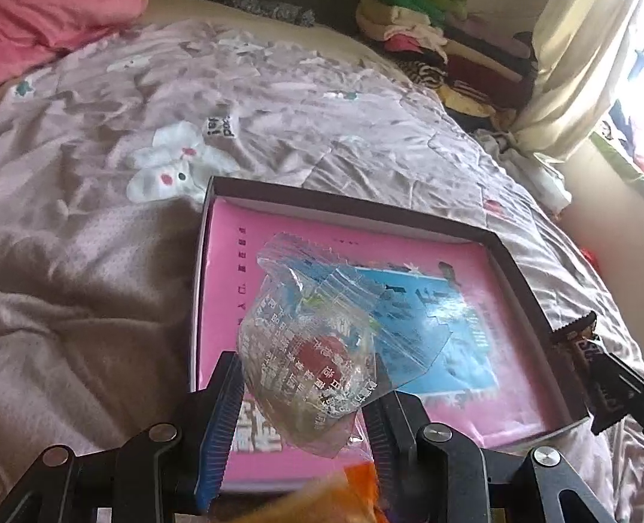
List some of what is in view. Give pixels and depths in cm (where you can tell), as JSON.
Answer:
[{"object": "clear plastic snack packet", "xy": [312, 355]}, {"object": "shallow box", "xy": [509, 270], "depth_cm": 35.4}, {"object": "mauve quilt", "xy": [43, 229], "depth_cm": 19.5}]

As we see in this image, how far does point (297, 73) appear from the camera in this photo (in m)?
0.679

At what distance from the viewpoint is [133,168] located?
0.923 ft

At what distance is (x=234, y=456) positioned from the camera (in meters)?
0.169

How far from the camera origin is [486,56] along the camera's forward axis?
1.550 metres

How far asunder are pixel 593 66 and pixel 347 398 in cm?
195.2

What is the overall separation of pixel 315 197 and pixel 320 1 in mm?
1810

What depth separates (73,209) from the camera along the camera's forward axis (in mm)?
226

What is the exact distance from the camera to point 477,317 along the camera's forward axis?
0.314m

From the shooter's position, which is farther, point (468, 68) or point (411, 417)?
point (468, 68)

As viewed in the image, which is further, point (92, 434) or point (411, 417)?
point (92, 434)

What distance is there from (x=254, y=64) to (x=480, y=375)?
2.117 ft

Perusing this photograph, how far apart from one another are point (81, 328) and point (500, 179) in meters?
0.736

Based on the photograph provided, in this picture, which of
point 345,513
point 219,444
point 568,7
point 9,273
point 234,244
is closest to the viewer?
point 219,444

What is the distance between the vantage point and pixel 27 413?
4.99 inches

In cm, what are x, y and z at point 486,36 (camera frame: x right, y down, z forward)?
(86.5, -116.6, 152.4)

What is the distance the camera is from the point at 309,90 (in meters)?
0.635

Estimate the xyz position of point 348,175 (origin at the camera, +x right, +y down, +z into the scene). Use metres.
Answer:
(0.032, -0.103, 0.434)
